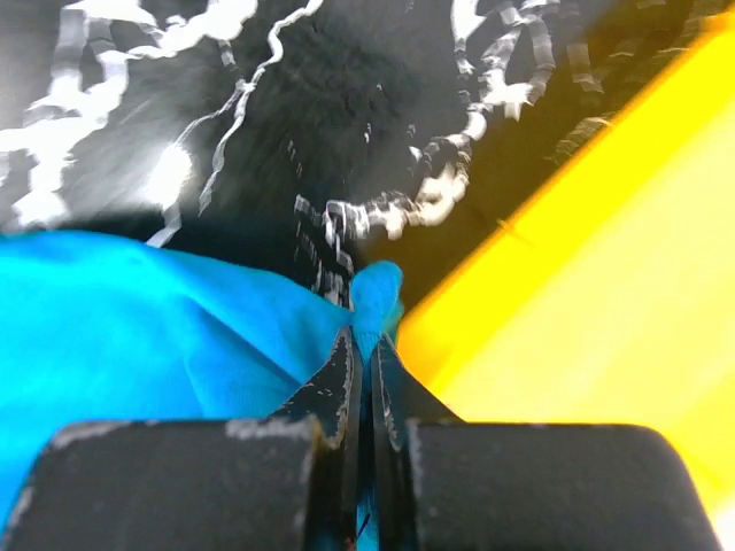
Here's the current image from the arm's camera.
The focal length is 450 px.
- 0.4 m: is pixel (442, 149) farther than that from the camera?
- no
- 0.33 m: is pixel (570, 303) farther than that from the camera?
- no
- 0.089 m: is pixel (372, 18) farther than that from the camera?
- yes
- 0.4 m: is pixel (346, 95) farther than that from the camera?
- no
